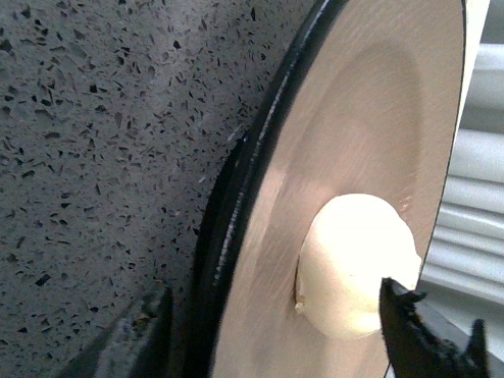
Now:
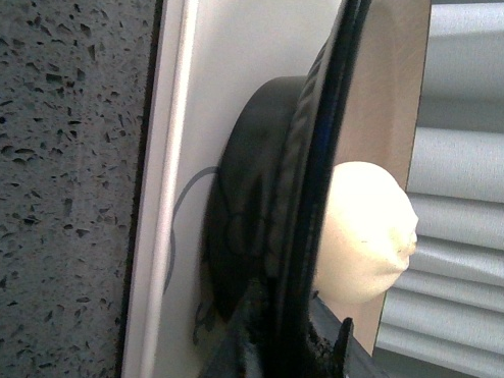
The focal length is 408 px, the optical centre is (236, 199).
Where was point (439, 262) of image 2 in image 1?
[490, 227]
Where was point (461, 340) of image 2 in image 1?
[501, 281]
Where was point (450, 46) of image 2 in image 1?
out of view
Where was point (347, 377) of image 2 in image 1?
on the gripper
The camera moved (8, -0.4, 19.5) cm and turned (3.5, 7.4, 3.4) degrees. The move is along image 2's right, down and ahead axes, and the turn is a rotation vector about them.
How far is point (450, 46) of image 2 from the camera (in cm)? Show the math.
Match in image 1: out of view, so can't triangulate
Depth ≈ 34.3 cm
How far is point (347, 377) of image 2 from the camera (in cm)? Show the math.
Match in image 1: it moves with the camera, so can't triangulate
Depth ≈ 6.7 cm
